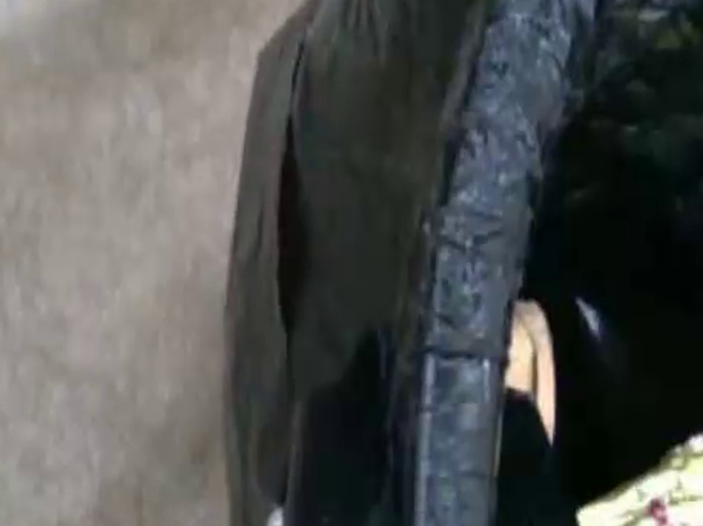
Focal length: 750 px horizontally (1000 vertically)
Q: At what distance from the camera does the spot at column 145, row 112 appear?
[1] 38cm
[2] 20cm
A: 1
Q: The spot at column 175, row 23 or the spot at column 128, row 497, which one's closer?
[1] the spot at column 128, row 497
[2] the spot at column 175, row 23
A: 1
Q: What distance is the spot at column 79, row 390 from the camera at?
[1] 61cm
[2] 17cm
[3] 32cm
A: 3
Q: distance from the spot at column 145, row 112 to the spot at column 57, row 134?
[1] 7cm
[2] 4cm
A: 2
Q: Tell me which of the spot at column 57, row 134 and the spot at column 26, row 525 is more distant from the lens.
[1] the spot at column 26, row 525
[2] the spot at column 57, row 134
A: 2
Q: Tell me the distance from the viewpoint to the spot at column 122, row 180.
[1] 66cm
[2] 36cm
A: 2
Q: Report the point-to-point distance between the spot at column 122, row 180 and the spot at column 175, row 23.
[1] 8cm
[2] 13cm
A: 1
